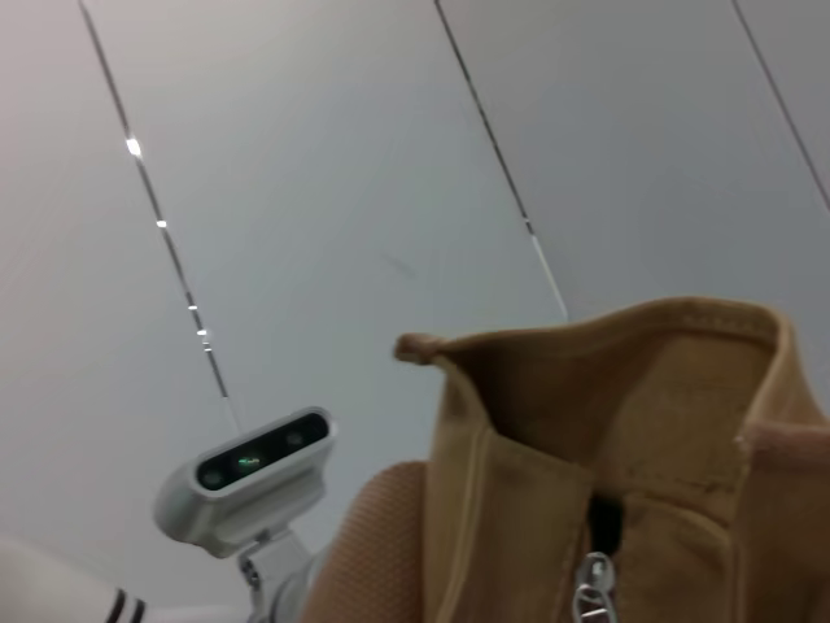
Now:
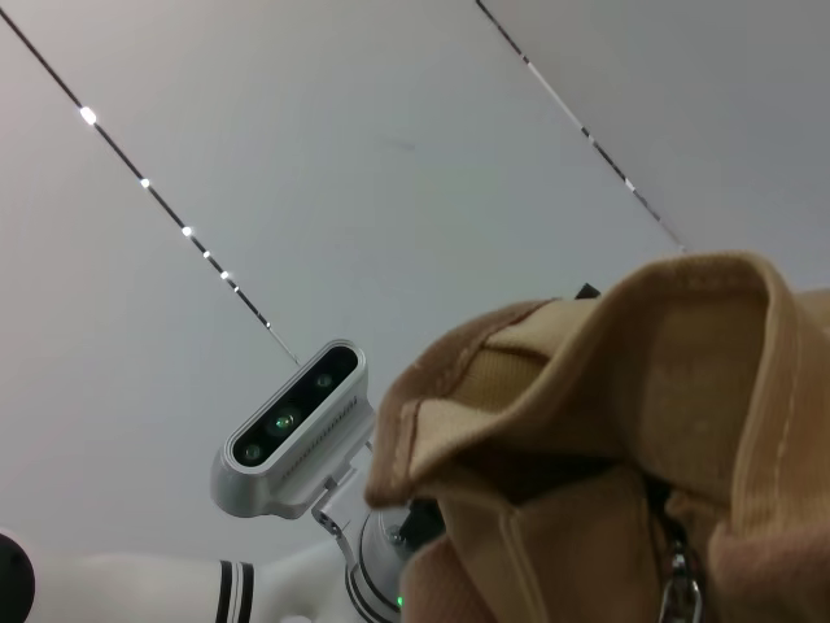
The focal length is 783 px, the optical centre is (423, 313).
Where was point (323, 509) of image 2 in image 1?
[251, 557]
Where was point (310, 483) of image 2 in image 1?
[248, 528]
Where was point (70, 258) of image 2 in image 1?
[67, 266]
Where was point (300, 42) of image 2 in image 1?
[347, 157]
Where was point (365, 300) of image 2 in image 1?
[323, 399]
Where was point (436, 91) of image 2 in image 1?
[450, 240]
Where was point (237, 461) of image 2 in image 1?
[197, 480]
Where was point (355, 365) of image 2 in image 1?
[325, 434]
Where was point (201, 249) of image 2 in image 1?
[191, 300]
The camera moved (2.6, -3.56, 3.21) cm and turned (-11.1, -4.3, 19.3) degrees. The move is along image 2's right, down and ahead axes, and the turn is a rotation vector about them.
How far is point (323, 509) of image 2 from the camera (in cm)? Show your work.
In image 1: (251, 557)
Lens distortion: small
Without the rotation = (251, 557) rotated by (11.1, 4.3, -19.3) degrees = (378, 430)
Disparity in y = 430 - 509 = -79 px
Pixels from centre = 430 - 313 = 117 px
Depth = (focal length * move down - pixels from centre * move ahead) / disparity = (783 * (-3.56) - 117 * 3.21) / (-79) = (-2787.48 - 375.57) / (-79) = -3163.05 / (-79) = 40.0 cm
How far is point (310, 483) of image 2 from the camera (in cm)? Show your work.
In image 1: (248, 528)
Lens distortion: small
Without the rotation = (248, 528) rotated by (11.1, 4.3, -19.3) degrees = (365, 406)
Disparity in y = 406 - 483 = -77 px
Pixels from centre = 406 - 313 = 93 px
Depth = (focal length * move down - pixels from centre * move ahead) / disparity = (783 * (-3.56) - 93 * 3.21) / (-77) = (-2787.48 - 298.53) / (-77) = -3086.01 / (-77) = 40.1 cm
